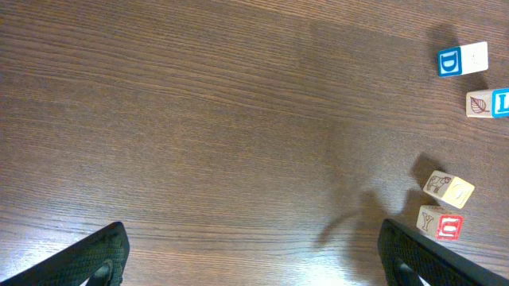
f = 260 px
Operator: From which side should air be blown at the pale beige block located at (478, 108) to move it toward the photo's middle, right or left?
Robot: Right.
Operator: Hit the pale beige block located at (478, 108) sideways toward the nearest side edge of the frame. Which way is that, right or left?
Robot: Right.
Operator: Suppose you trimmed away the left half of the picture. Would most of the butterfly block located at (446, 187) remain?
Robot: Yes.
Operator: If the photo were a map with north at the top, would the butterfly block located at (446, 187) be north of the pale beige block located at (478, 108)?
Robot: No.
